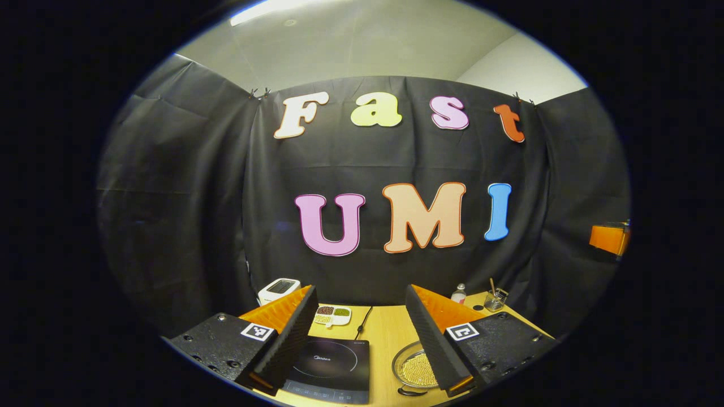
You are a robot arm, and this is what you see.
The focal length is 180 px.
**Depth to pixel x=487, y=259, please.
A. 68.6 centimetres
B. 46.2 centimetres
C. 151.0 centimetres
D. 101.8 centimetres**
A

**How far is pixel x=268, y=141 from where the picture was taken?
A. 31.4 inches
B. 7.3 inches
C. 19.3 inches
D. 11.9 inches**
A

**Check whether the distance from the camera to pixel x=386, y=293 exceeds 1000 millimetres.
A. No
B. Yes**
A

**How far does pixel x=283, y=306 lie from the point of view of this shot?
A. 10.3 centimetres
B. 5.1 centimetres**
A

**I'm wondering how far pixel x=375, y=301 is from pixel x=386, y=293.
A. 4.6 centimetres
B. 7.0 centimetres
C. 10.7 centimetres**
B

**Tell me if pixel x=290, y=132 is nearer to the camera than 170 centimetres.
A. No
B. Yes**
B

